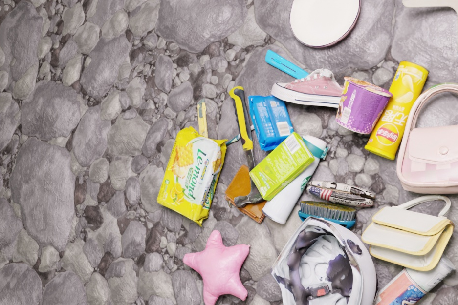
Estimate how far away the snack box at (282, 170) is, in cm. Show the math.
Edge pixels: (257, 189), (305, 145)
Real size ≈ 15.6 cm
Size in pixels = √((305 − 257)² + (189 − 145)²) = 65 px
Focal length ≈ 450 px
Distance = focal length × real size ÷ size in pixels = 450 × 15.6 ÷ 65 = 108.0 cm
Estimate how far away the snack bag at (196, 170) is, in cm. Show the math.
Edge pixels: (203, 136), (180, 214)
Real size ≈ 22.2 cm
Size in pixels = √((203 − 180)² + (214 − 136)²) = 81 px
Distance = focal length × real size ÷ size in pixels = 450 × 22.2 ÷ 81 = 123.3 cm
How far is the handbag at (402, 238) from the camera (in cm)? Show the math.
Edge pixels: (362, 233), (452, 233)
Real size ≈ 18.8 cm
Size in pixels = 452 − 362 = 90 px
Distance = focal length × real size ÷ size in pixels = 450 × 18.8 ÷ 90 = 94.0 cm
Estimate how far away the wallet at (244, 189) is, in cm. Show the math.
Edge pixels: (225, 190), (264, 216)
Real size ≈ 12.2 cm
Size in pixels = √((264 − 225)² + (216 − 190)²) = 47 px
Distance = focal length × real size ÷ size in pixels = 450 × 12.2 ÷ 47 = 116.8 cm
